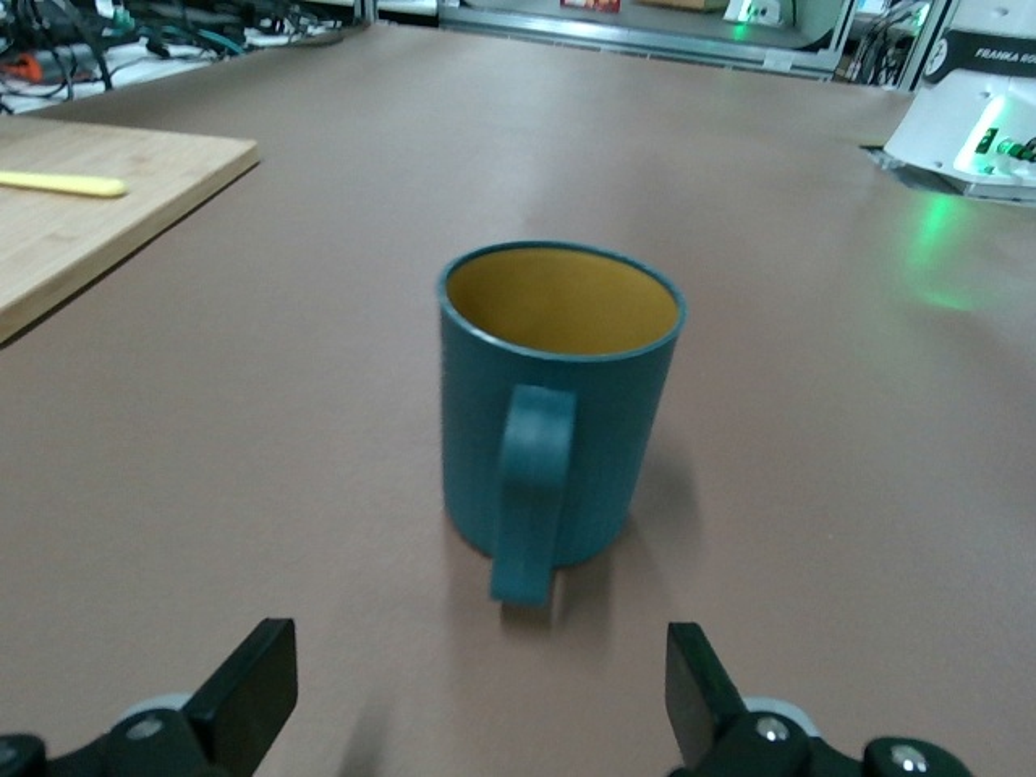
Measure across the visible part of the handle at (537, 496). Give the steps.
Real span ≈ 1.6 cm
Endpoints: (500, 492), (561, 499)
Apparent span = √((561 - 500)² + (499 - 492)²) = 61 px
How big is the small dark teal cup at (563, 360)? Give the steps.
Real span ≈ 11.8 cm
Endpoints: (560, 242), (569, 564)
Apparent span = √((569 - 560)² + (564 - 242)²) = 322 px
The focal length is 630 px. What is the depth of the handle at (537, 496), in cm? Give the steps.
Depth = focal length × real span / apparent span = 630 × 1.6 / 61 = 16.5 cm
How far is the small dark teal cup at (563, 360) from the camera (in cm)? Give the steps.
Depth = focal length × real span / apparent span = 630 × 11.8 / 322 = 23.1 cm
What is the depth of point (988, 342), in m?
0.403
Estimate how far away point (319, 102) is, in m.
0.757
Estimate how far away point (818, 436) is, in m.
0.308
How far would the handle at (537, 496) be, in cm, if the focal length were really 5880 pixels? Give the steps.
Depth = focal length × real span / apparent span = 5880 × 1.6 / 61 = 154.2 cm
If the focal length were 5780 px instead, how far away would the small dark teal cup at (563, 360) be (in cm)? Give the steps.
Depth = focal length × real span / apparent span = 5780 × 11.8 / 322 = 211.8 cm
